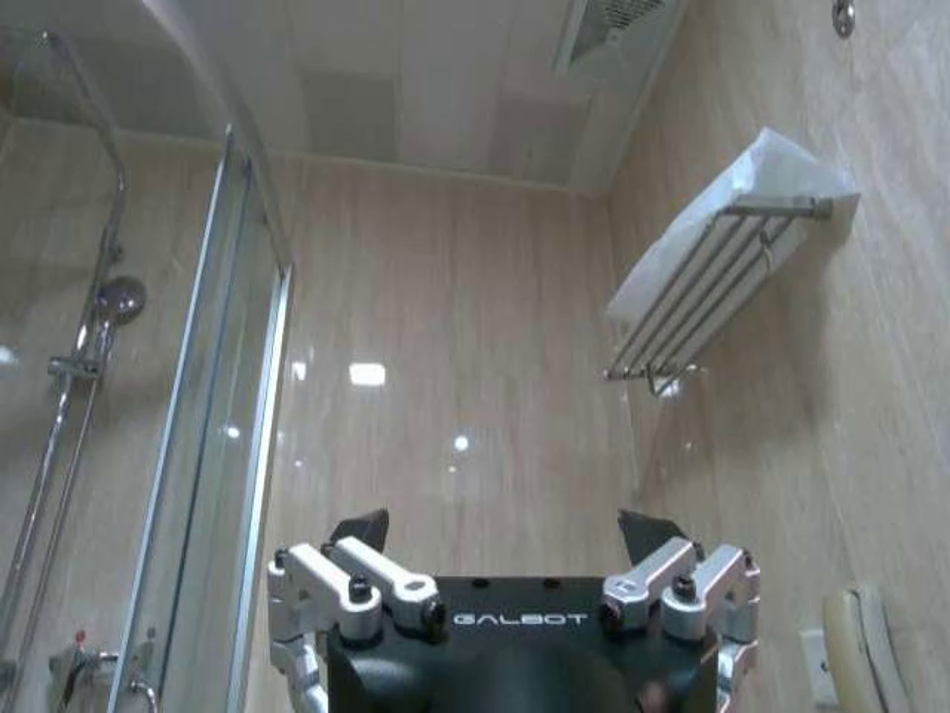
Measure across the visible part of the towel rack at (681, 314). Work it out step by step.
Physical span ≈ 54.8 cm
Edges: (623, 379), (787, 197)
Span in pixels = √((787 - 623)² + (379 - 197)²) = 245 px
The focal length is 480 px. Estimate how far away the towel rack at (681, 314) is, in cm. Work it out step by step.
Distance from the camera = focal length × physical span / span in pixels = 480 × 54.8 / 245 = 107.4 cm
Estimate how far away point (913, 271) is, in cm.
69.2
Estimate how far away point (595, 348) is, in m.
1.594
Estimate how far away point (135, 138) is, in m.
1.510
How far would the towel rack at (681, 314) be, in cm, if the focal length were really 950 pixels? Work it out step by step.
Distance from the camera = focal length × physical span / span in pixels = 950 × 54.8 / 245 = 212.5 cm
